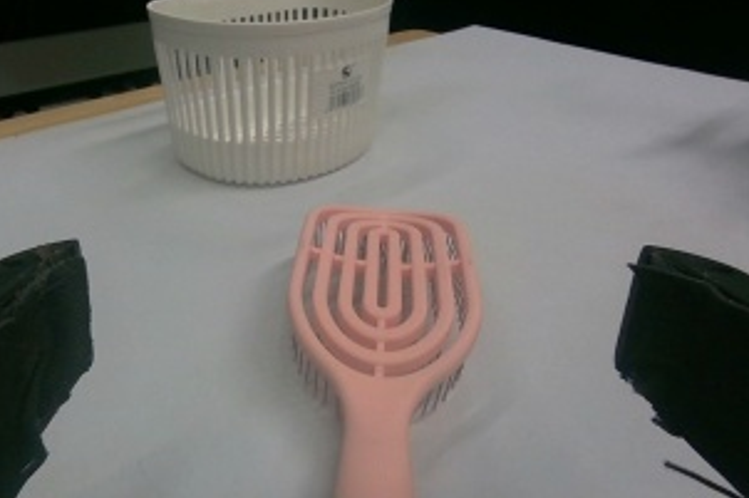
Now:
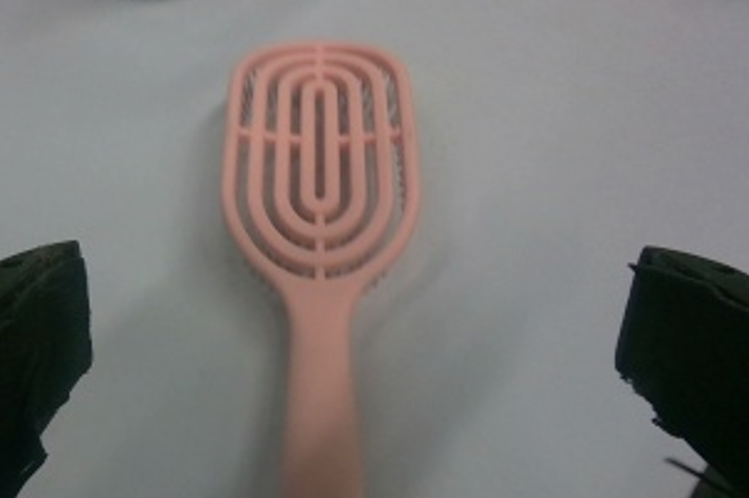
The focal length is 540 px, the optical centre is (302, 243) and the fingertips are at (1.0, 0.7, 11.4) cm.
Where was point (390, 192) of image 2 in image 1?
[450, 307]
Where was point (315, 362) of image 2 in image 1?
[370, 451]
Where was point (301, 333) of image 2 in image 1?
[356, 422]
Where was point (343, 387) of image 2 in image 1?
[400, 481]
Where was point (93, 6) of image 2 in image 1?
[190, 189]
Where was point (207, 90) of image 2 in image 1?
[278, 248]
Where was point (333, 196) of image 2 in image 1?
[395, 307]
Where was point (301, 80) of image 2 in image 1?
[368, 227]
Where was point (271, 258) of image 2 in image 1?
[332, 353]
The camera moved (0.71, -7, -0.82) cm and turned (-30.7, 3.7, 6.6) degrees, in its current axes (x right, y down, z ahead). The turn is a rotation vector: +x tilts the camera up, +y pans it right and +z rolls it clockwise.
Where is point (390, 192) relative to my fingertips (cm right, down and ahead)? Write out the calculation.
Match in image 1: (450, 307)
Lens distortion: small
Without the rotation = (450, 307) rotated by (30.7, -3.7, -6.6) degrees = (413, -13)
Disparity in y = -13 - 192 = -205 px
Pixels from centre = -13 - 243 = -256 px
Depth = (focal length * move down - pixels from centre * move ahead) / disparity = (540 * (-7) - (-256) * (-0.82)) / (-205) = (-3780 - 209.92) / (-205) = -3989.92 / (-205) = 19.5 cm
Right of the camera = (x - centre x) * depth / focal length = (390 - 302) * 19.5 / 540 = 3.2 cm
Down from the camera = (y - centre y) * depth / focal length = (192 - 243) * 19.5 / 540 = -1.8 cm
Offset = (right, down, depth) - fingertips = (3.2, -1.8, 19.5) - (1.0, 0.7, 11.4) = (2.2, -2.5, 8.1) cm
Between the fingers? no
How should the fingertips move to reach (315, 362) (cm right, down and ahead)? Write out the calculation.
Match in image 1: (370, 451)
Lens distortion: small
Without the rotation = (370, 451) rotated by (30.7, -3.7, -6.6) degrees = (337, 145)
Disparity in y = 145 - 362 = -217 px
Pixels from centre = 145 - 243 = -98 px
Depth = (focal length * move down - pixels from centre * move ahead) / disparity = (540 * (-7) - (-98) * (-0.82)) / (-217) = (-3780 - 80.36) / (-217) = -3860.36 / (-217) = 17.8 cm
Right of the camera = (x - centre x) * depth / focal length = (315 - 302) * 17.8 / 540 = 0.4 cm
Down from the camera = (y - centre y) * depth / focal length = (362 - 243) * 17.8 / 540 = 3.9 cm
Offset = (right, down, depth) - fingertips = (0.4, 3.9, 17.8) - (1.0, 0.7, 11.4) = (-0.6, 3.2, 6.4) cm
Between the fingers? no
